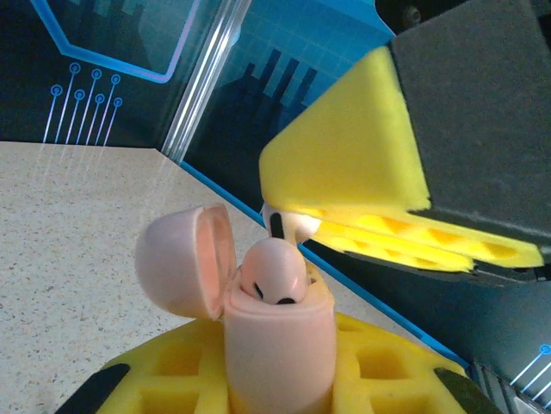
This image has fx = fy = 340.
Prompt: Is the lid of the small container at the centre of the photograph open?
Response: Yes, the lid of the container is open.

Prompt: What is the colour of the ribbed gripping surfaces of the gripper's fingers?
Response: Bright yellow

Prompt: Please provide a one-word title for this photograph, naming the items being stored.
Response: Earbuds

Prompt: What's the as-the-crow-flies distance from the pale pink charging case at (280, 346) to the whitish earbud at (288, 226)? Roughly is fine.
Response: Estimated: 0.03 metres.

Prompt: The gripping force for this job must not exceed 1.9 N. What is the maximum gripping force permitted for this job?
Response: The maximum permitted gripping force is 1.9 N.

